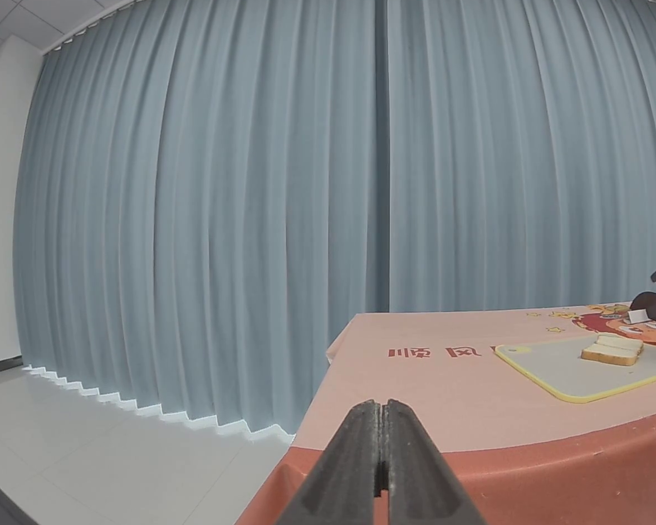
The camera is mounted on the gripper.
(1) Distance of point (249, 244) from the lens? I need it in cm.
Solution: 135.7 centimeters.
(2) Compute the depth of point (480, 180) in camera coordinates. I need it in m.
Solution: 1.129 meters.
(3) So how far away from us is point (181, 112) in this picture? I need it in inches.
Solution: 56.0 inches.
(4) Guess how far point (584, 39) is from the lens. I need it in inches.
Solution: 37.7 inches.
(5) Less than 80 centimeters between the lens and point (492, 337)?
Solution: Yes.
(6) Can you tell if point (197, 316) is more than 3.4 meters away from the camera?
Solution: No.
